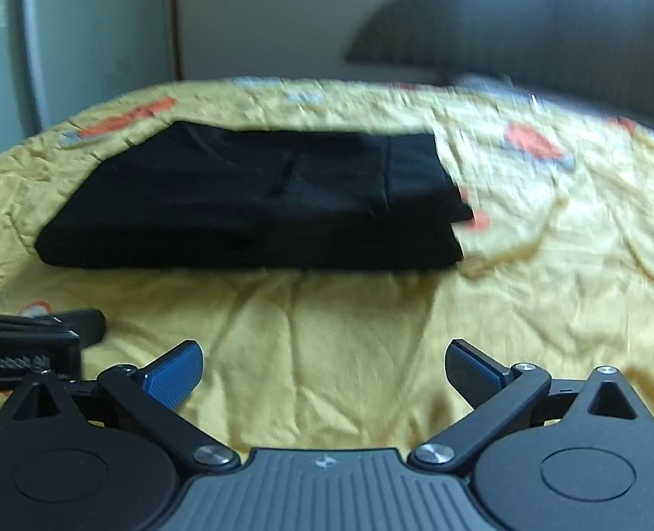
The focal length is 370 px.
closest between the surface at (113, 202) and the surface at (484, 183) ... The surface at (113, 202).
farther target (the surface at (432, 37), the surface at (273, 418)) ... The surface at (432, 37).
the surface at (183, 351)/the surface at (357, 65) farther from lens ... The surface at (357, 65).
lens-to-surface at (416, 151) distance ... 27.2 cm.
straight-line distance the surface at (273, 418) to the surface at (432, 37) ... 146.7 cm.
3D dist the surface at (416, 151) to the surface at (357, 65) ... 127.7 cm.
